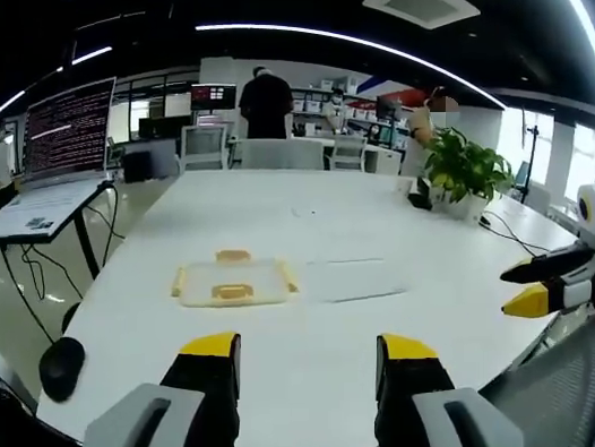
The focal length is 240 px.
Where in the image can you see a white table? (313, 342)
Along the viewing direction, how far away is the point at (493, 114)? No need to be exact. The camera is 4.26 m from the point at (493, 114).
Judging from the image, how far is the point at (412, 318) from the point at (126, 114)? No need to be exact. It comes to 6.29 m.
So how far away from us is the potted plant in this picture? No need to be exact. 0.70 m.
